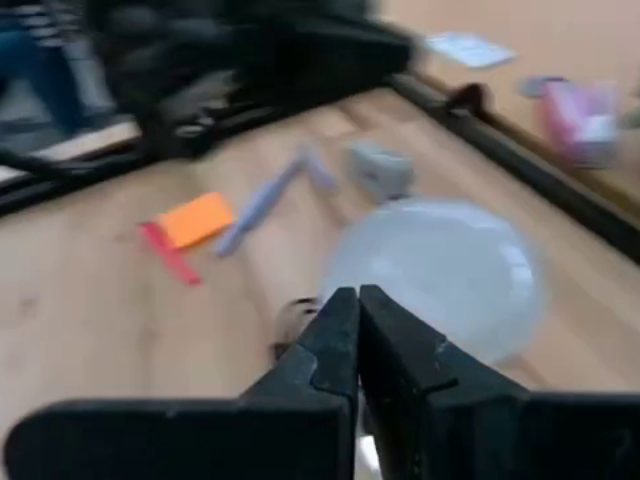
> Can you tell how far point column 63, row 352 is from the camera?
~40.1 centimetres
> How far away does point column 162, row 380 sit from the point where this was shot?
~36.3 centimetres
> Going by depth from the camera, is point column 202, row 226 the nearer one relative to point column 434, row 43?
yes
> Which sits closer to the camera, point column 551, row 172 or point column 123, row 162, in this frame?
point column 551, row 172
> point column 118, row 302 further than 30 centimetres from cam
yes
